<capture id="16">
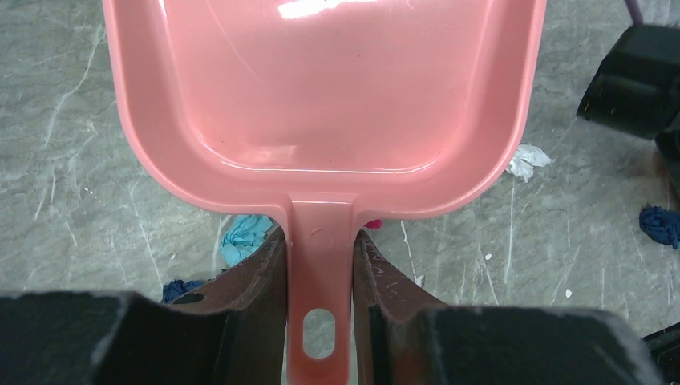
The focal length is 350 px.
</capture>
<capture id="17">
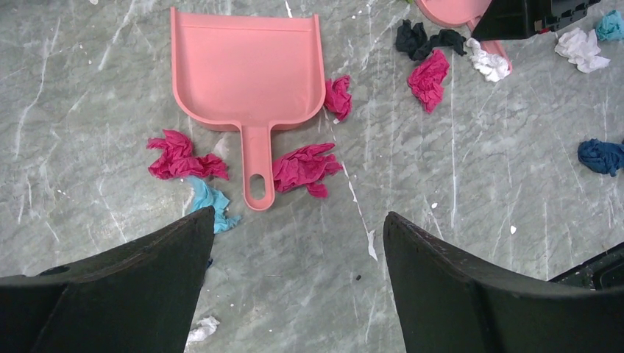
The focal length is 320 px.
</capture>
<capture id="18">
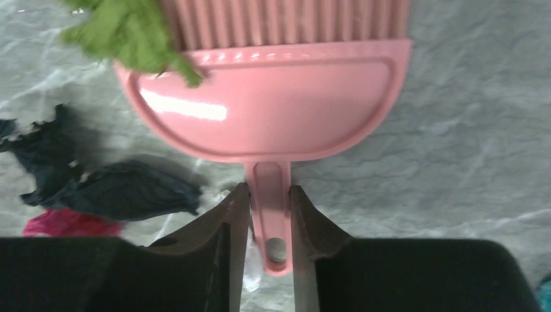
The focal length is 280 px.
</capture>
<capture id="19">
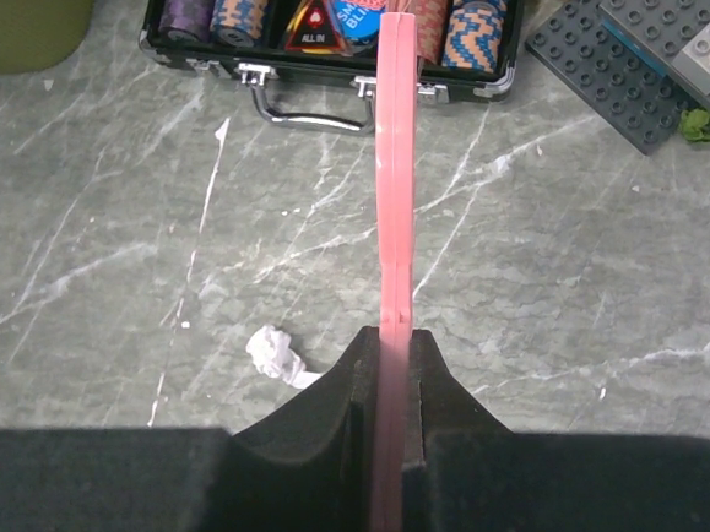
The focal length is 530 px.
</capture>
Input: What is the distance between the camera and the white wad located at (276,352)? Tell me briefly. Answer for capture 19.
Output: Somewhere near 410 millimeters.
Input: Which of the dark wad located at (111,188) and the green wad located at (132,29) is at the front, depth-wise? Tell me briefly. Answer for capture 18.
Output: Looks like the green wad.
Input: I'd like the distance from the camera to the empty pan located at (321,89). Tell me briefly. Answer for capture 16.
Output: Estimated at 138 millimeters.
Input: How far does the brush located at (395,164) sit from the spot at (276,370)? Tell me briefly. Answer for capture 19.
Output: I get 306 millimeters.
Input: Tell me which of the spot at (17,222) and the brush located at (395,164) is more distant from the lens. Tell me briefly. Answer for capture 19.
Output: The spot at (17,222) is more distant.
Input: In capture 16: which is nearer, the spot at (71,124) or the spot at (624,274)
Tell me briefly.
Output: The spot at (71,124) is closest.
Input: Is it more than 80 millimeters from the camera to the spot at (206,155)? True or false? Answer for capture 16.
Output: True.
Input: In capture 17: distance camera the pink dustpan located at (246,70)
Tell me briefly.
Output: About 318 millimeters.
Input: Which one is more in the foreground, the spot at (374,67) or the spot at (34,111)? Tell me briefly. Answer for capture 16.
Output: The spot at (374,67) is closest.
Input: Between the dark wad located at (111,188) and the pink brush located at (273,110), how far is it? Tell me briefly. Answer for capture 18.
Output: 84 millimeters
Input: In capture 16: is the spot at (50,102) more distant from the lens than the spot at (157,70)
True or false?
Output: True.
